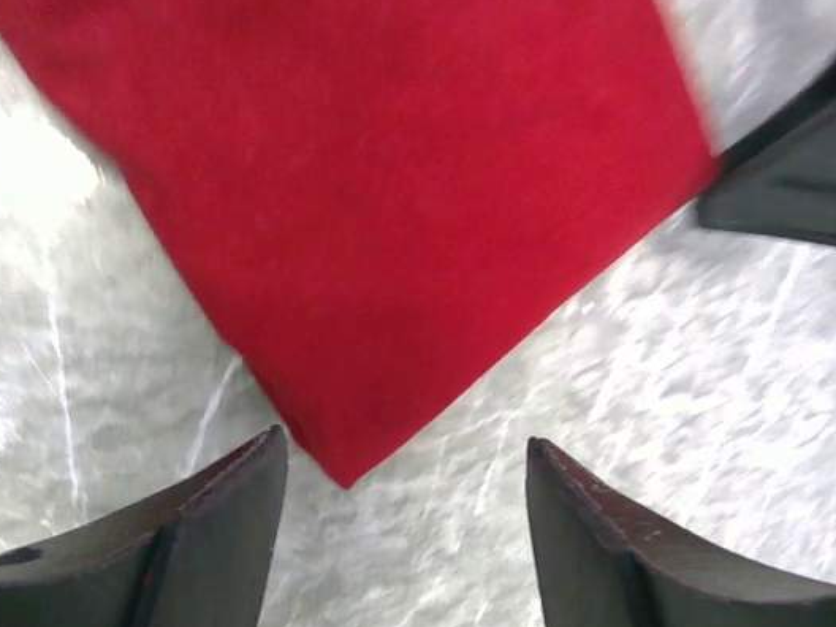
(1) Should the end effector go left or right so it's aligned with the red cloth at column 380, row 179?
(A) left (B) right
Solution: A
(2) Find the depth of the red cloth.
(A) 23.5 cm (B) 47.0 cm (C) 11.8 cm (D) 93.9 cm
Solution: A
